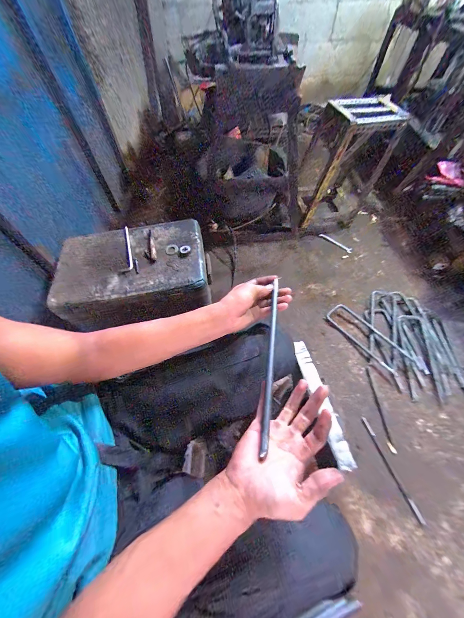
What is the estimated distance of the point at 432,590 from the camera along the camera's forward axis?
629 millimetres

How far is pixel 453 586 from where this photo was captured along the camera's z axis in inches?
25.05

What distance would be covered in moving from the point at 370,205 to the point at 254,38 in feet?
3.096

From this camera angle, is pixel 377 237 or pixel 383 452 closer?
pixel 383 452

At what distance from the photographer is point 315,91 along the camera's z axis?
2.104m

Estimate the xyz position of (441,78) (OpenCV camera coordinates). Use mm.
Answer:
(1081, -1188, 1191)

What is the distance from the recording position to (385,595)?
616mm

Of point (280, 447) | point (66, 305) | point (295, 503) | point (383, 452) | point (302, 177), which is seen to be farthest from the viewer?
point (302, 177)

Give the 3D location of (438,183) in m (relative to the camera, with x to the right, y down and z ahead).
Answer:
(0.988, -0.599, 1.105)

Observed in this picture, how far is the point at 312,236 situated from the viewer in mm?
1308

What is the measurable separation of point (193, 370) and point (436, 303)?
1206 mm

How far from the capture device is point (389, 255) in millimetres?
1268

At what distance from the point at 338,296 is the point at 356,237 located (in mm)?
450

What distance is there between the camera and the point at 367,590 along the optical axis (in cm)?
61.8

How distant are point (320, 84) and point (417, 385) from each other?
2.576 metres

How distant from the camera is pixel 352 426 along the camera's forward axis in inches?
33.44

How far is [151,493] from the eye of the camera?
0.400 m

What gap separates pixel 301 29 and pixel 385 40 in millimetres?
572

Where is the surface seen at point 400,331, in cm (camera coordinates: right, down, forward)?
(73.2, 9.8, 100.1)

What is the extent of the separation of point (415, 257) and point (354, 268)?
13.34 inches

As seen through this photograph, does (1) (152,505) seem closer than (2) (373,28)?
Yes

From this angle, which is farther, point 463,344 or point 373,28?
point 373,28

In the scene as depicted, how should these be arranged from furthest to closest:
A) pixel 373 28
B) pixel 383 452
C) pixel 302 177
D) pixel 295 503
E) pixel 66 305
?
pixel 373 28 > pixel 302 177 > pixel 383 452 > pixel 66 305 > pixel 295 503
